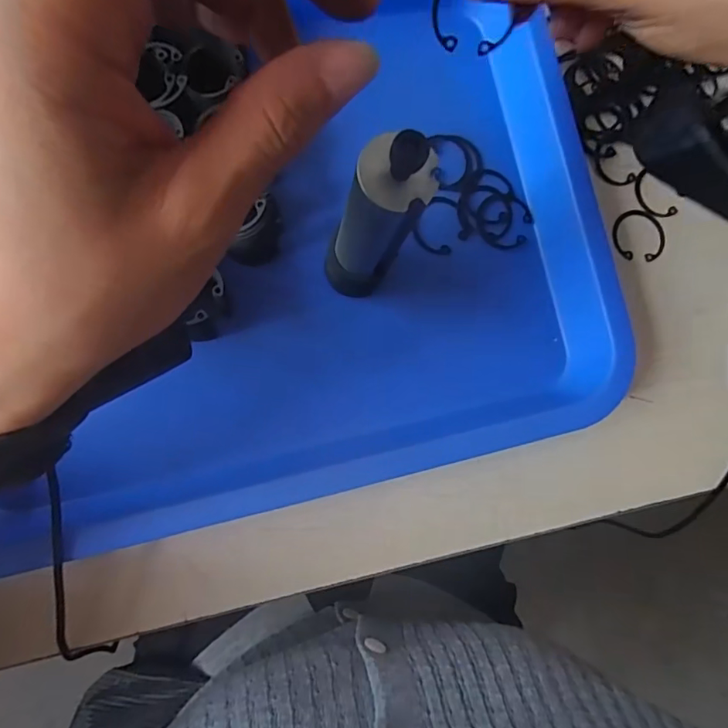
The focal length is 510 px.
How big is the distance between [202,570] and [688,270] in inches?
13.82

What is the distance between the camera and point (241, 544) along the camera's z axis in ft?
0.94

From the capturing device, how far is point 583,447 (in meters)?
0.32

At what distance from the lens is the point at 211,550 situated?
28.2 cm

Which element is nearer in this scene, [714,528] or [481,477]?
[481,477]

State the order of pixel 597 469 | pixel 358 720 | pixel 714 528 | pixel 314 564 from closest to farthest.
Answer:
pixel 358 720 < pixel 314 564 < pixel 597 469 < pixel 714 528

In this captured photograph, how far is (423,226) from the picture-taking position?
317 mm

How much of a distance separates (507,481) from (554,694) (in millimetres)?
113

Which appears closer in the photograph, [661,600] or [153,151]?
[153,151]

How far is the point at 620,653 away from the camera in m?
1.23

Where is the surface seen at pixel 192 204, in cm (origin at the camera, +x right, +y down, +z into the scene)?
(-3.7, -3.5, 11.1)

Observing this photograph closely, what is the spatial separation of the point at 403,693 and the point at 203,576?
4.74 inches

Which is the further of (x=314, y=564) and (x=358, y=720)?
(x=314, y=564)

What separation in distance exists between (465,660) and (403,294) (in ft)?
0.66

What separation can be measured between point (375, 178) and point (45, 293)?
0.12 metres

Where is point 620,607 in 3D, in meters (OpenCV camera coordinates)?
(0.626, 0.596, 1.253)

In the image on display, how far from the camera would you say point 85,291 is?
110 millimetres

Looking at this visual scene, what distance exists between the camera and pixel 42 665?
1.501 feet

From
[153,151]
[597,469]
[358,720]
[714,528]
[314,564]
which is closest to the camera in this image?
[153,151]

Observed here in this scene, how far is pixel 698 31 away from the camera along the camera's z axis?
16.4 centimetres

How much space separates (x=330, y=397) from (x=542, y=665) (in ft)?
0.58

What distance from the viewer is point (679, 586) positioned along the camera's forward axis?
115.9 cm

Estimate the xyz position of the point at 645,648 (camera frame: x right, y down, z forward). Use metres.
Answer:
(0.653, 0.661, 1.188)
